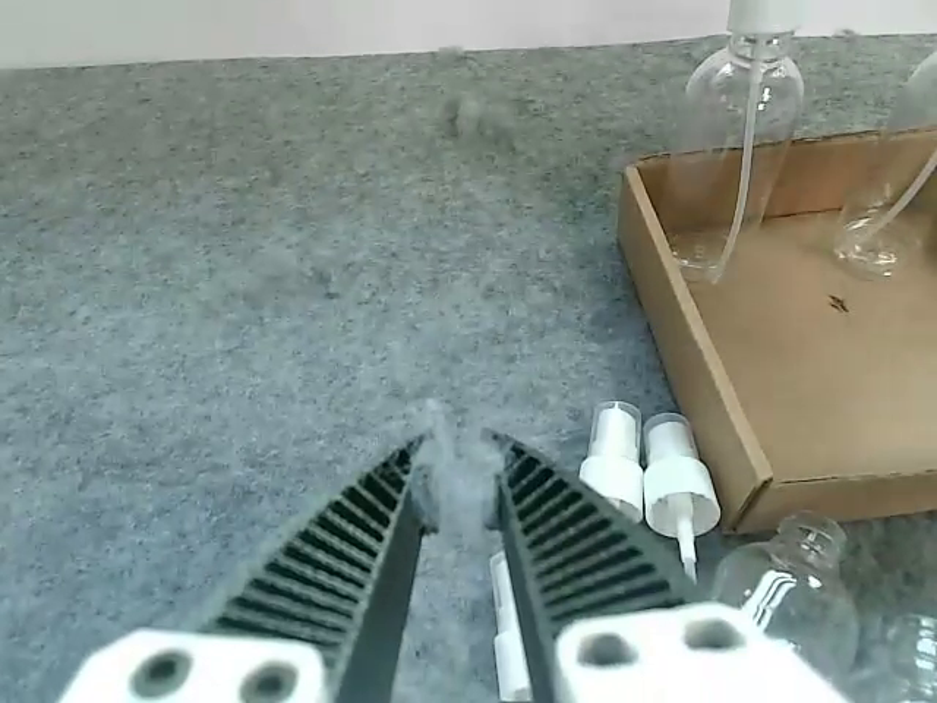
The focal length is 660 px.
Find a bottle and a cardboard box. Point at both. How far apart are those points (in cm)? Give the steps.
Bottle: pixel (743, 98), depth ≈ 23.2 cm
Cardboard box: pixel (805, 391), depth ≈ 25.7 cm
Gap in the image plane ≈ 10.9 cm
Depth gap = 25.7 - 23.2 = 2.5 cm
Total distance = √(gap in the image plane² + depth gap²) = √(10.9² + 2.5²) = 11.2 cm
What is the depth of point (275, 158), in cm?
36.3
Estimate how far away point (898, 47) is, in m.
0.394
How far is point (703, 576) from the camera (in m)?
0.220
